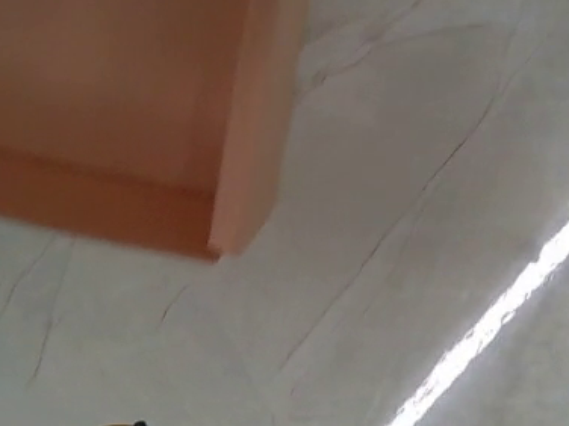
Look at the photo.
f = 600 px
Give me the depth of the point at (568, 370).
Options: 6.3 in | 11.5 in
6.3 in

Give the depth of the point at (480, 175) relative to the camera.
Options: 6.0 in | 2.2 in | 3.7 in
6.0 in

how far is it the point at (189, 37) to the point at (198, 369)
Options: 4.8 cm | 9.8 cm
9.8 cm

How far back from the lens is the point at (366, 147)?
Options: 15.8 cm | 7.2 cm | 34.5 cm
15.8 cm

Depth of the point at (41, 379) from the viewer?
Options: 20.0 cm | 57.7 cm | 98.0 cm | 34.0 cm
20.0 cm

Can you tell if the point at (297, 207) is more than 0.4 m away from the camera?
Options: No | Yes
No

